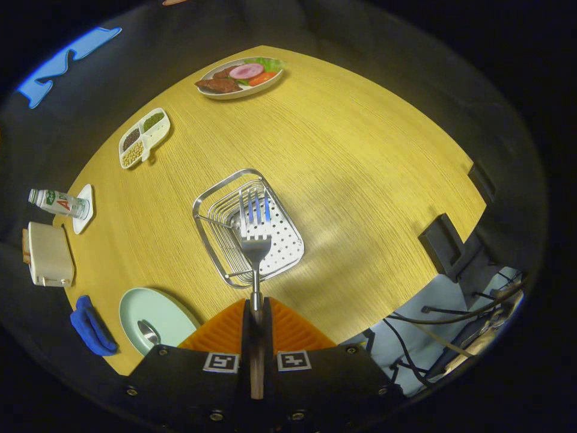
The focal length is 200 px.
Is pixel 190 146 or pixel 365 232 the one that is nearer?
pixel 365 232

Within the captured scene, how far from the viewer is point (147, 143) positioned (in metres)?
0.334

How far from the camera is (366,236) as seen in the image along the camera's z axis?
24.8 cm

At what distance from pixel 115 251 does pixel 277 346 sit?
408mm

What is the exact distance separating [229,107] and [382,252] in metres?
0.406

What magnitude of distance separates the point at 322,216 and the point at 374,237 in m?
0.078

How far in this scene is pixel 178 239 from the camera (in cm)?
27.3

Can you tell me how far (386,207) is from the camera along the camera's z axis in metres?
0.255

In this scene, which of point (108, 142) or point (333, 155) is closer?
point (333, 155)

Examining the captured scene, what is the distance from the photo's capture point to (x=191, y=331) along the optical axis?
0.223 meters

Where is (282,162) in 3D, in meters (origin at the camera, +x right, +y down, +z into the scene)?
(-0.008, -0.094, 0.288)

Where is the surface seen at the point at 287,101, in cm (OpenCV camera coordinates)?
(0.8, -25.7, 32.4)

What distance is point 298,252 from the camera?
0.246 metres

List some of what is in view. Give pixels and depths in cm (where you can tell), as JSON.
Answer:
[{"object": "metal fork", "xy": [256, 249], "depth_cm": 13.8}, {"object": "spoon", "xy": [149, 331], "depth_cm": 22.7}, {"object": "wire cutlery holder", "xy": [211, 207]}, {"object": "blue cloth", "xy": [91, 328]}, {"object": "cream toaster", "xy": [47, 254]}, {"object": "pale green plate", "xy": [166, 313], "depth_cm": 23.7}]

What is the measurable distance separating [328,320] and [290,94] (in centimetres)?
45.2

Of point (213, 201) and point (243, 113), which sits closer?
point (213, 201)

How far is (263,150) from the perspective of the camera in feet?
0.976

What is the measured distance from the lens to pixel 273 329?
0.092 m
